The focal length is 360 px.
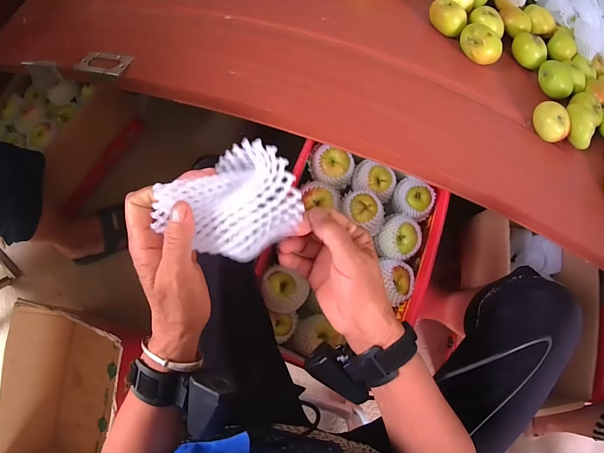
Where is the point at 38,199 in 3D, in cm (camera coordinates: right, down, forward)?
(-43.7, -4.9, 48.2)

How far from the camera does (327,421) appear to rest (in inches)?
28.14

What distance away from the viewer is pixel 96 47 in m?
0.48

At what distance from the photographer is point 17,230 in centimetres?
46.7

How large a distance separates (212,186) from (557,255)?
80.0cm

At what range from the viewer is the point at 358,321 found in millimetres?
280

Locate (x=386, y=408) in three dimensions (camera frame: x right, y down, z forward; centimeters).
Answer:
(8.1, 16.3, 29.0)

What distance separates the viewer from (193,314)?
251mm

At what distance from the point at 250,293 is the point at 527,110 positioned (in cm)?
50.0

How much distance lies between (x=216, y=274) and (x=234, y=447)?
19.4cm

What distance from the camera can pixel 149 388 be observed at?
24.9 centimetres

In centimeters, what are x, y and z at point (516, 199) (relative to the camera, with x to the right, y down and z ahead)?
(29.1, -3.7, 42.1)

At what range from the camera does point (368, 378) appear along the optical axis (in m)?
0.29

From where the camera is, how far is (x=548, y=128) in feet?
1.39

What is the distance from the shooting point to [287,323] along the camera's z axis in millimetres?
603
